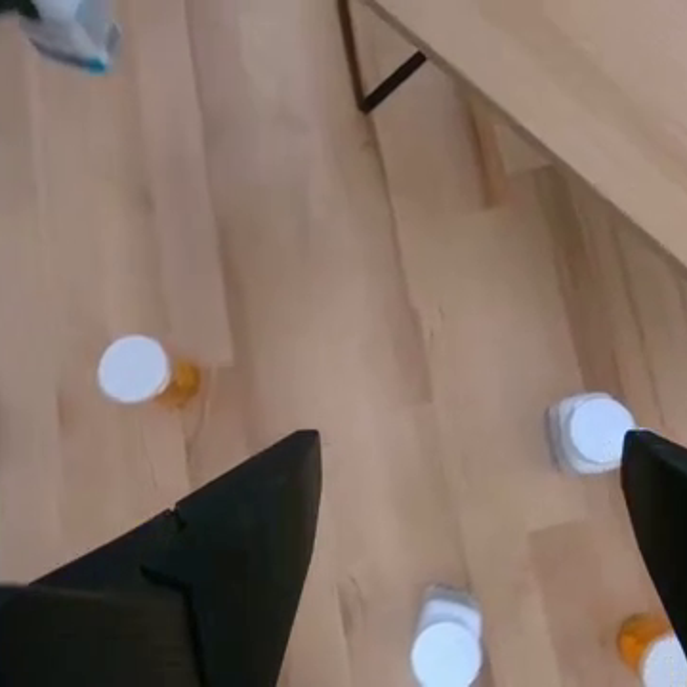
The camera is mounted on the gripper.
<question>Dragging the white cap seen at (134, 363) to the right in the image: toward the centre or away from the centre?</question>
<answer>toward the centre</answer>
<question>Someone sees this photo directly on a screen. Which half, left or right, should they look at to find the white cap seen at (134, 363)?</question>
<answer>left</answer>
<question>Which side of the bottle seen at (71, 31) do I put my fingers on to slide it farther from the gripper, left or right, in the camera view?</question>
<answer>right</answer>
